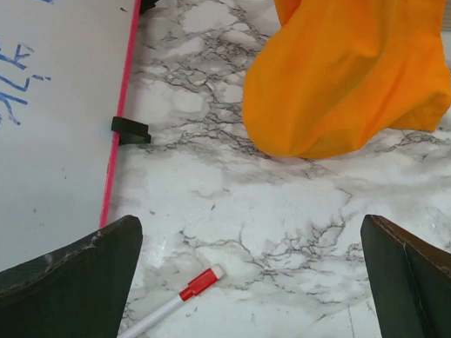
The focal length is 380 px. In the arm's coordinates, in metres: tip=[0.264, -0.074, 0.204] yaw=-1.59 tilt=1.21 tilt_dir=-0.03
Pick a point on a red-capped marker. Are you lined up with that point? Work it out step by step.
Red-capped marker: pixel (212, 274)
Spot straight below the gripper: (255, 271)
Error right in the picture: about -0.036 m
Error up in the picture: about -0.004 m
Picture right, in the arm's axes = (cos(yaw), sin(yaw)) = (cos(-1.59), sin(-1.59)) = (-0.019, -1.000)
Picture up, in the arm's axes = (-sin(yaw), cos(yaw)) = (1.000, -0.019)
Move = error right * picture right + error up * picture up = -0.036 * (-0.019, -1.000) + (-0.004) * (1.000, -0.019) = (-0.003, 0.036) m
Target = tip + move = (0.264, -0.074) + (-0.003, 0.036) = (0.261, -0.038) m
Length of the move = sqrt((-0.003)^2 + 0.036^2) = 0.036 m
Lined up (within 0.02 m)? 0.036 >= 0.02, so no
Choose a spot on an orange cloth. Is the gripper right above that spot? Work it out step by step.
Orange cloth: pixel (348, 76)
Spot straight below the gripper: (255, 271)
Error right in the picture: about 0.054 m
Error up in the picture: about 0.097 m
Picture right, in the arm's axes = (cos(yaw), sin(yaw)) = (cos(-1.59), sin(-1.59)) = (-0.019, -1.000)
Picture up, in the arm's axes = (-sin(yaw), cos(yaw)) = (1.000, -0.019)
Move = error right * picture right + error up * picture up = 0.054 * (-0.019, -1.000) + 0.097 * (1.000, -0.019) = (0.096, -0.056) m
Target = tip + move = (0.264, -0.074) + (0.096, -0.056) = (0.360, -0.130) m
Length of the move = sqrt(0.096^2 + (-0.056)^2) = 0.111 m
Lined up (within 0.02 m)? 0.111 >= 0.02, so no
